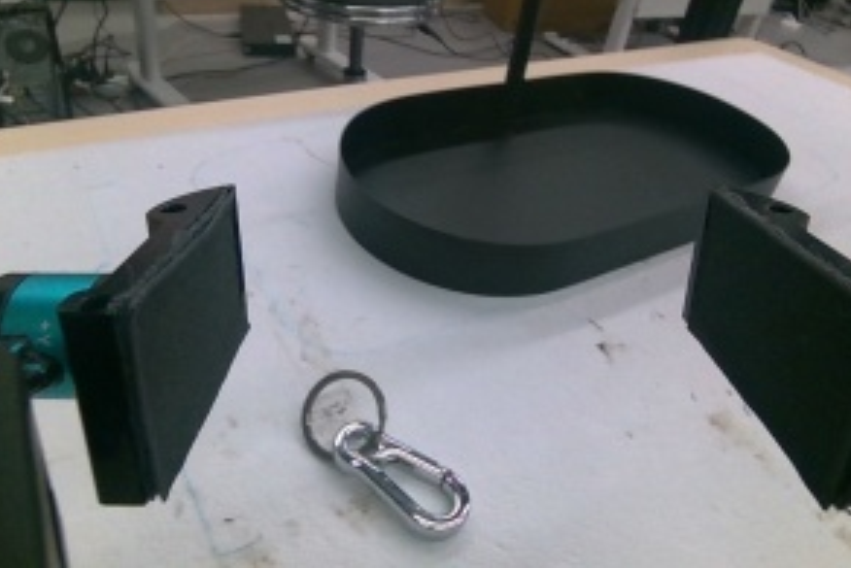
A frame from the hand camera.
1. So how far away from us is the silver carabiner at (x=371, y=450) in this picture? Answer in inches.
8 inches
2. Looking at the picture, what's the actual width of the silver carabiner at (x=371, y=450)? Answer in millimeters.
19 millimeters
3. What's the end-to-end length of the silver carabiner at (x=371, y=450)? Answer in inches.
2 inches
